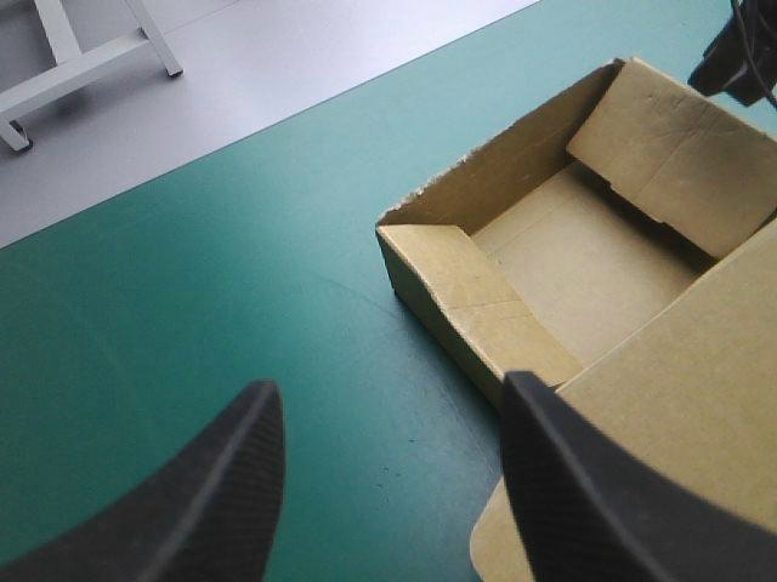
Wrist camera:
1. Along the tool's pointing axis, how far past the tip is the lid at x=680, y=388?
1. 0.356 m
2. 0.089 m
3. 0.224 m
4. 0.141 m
3. 0.224 m
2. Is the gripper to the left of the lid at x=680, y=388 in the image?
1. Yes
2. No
1. Yes
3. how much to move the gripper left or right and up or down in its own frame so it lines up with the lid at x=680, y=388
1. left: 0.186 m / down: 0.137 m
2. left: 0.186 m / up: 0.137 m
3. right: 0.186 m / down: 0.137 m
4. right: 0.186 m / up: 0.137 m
3. right: 0.186 m / down: 0.137 m
